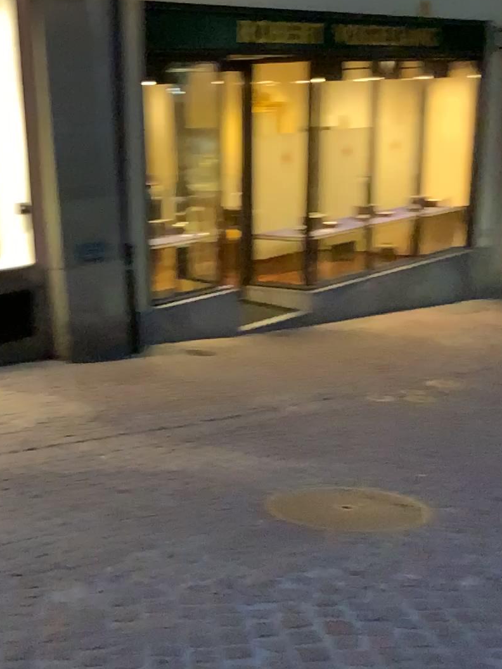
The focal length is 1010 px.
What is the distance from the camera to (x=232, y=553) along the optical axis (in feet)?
11.9

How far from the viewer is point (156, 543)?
370cm

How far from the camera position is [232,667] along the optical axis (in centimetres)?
272

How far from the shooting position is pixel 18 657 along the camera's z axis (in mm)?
2710

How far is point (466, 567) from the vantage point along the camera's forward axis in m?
3.57

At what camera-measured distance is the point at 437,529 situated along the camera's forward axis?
4017mm
